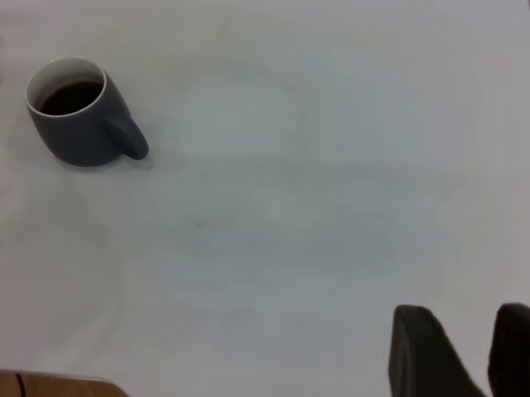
Planning a pinch grasp on the cup seen at 79,123: how wide is it? (Unit: cm) Use a full sentence. -> The width across the cup seen at 79,123 works out to 9.5 centimetres.
camera to the cup seen at 79,123 distance pls
(Unit: cm) Use a full sentence. -> The cup seen at 79,123 has a depth from the camera of 50.3 centimetres.
